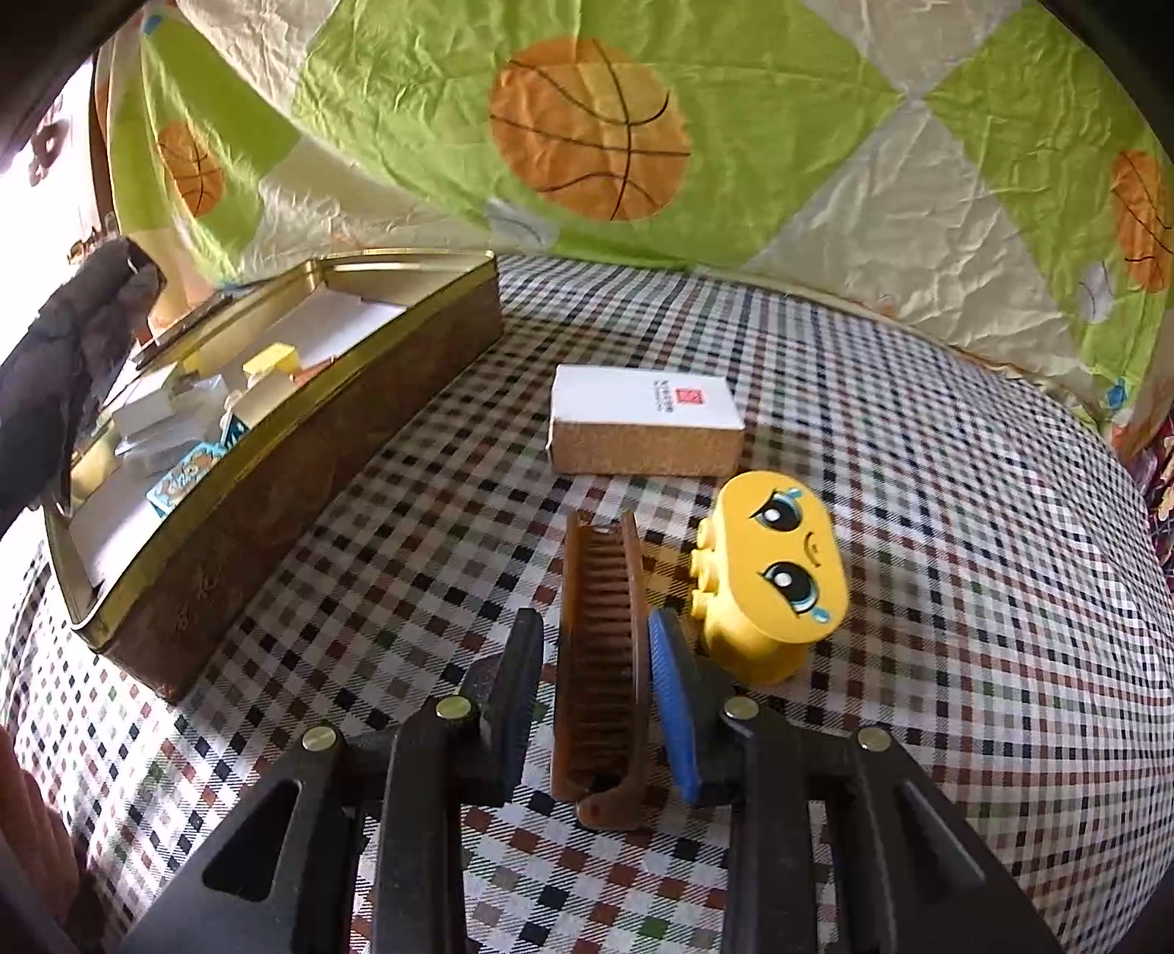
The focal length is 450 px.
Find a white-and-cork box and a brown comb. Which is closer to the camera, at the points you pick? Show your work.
White-and-cork box: at (613, 419), depth: about 16.7 cm
Brown comb: at (601, 684), depth: about 10.7 cm
Comparison: 10.7 < 16.7
Closer to the camera: brown comb
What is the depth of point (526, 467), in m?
0.185
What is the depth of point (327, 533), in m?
0.158
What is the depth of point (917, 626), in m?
0.134
